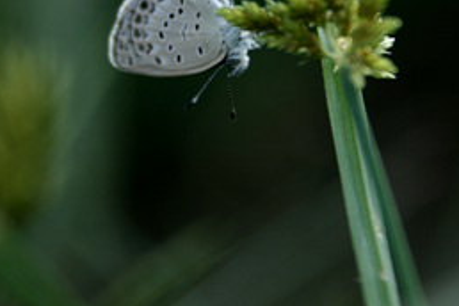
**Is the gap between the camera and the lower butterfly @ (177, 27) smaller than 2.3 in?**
no

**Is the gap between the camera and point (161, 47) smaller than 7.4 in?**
yes

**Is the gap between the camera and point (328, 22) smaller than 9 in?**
yes

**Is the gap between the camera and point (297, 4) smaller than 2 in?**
no

